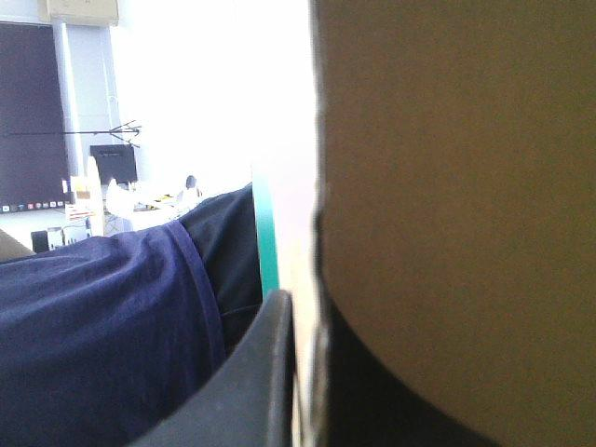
(1) please estimate depth for the surface at x=155, y=378
Solution: 625 mm
(2) depth of the surface at x=73, y=399
Solution: 539 mm
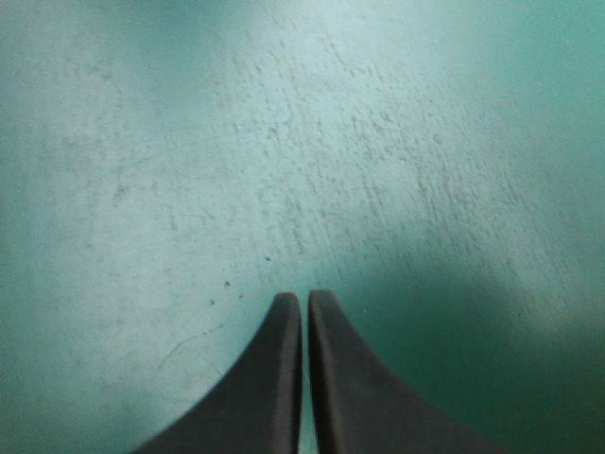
(3) please estimate depth for the cover at x=285, y=142
Solution: 331 mm
(4) depth of the surface at x=280, y=326
Solution: 96 mm
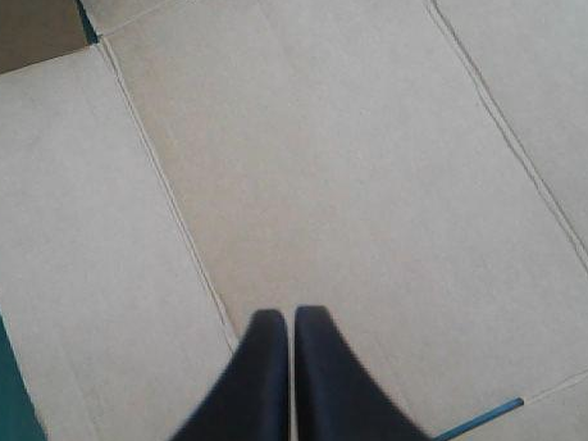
(5) please estimate depth for the board at x=365, y=169
Solution: 342 mm
(6) depth of the surface at x=67, y=358
Solution: 350 mm
